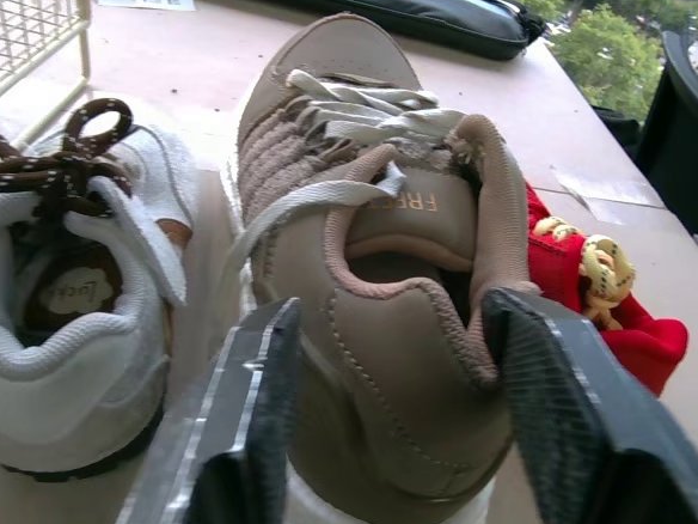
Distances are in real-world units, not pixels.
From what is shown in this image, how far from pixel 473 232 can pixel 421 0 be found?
0.454 metres

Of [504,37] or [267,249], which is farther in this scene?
[504,37]

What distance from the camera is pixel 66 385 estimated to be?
0.374 feet

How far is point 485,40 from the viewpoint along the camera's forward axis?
490 mm

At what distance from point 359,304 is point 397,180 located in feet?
0.128

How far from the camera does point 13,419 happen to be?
114 mm

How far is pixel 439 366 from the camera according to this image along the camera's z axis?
8.9 cm

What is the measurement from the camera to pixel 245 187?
0.441ft

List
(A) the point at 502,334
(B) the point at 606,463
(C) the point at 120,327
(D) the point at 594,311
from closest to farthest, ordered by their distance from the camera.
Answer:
(B) the point at 606,463, (A) the point at 502,334, (C) the point at 120,327, (D) the point at 594,311

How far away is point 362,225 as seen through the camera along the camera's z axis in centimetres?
10.8

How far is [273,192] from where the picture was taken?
12.8cm

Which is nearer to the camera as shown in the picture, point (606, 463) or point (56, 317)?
point (606, 463)

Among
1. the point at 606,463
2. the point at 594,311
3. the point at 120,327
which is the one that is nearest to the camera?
the point at 606,463

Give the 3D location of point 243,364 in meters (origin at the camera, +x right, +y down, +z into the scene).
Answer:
(-0.016, 0.015, 0.071)

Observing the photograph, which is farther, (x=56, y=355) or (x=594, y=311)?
(x=594, y=311)

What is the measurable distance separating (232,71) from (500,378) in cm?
31.1

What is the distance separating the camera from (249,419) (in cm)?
6.2

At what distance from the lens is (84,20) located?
0.242m

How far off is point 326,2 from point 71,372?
0.432 meters

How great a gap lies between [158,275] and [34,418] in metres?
0.046

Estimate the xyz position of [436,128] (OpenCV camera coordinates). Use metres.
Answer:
(0.023, -0.035, 0.123)

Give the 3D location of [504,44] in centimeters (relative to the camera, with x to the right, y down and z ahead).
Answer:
(16.7, -23.3, 49.7)

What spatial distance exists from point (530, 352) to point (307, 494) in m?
0.070
